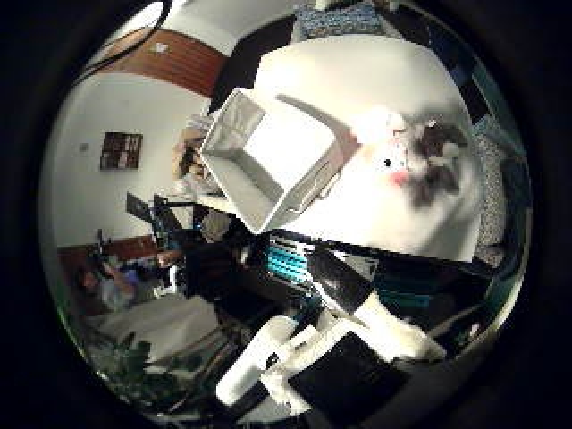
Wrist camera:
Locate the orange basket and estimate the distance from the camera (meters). not in the image
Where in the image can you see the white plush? (397, 161)
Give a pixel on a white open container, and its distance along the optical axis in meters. (269, 158), 0.420 m
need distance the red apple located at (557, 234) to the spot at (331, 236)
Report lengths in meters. can't see any red apple
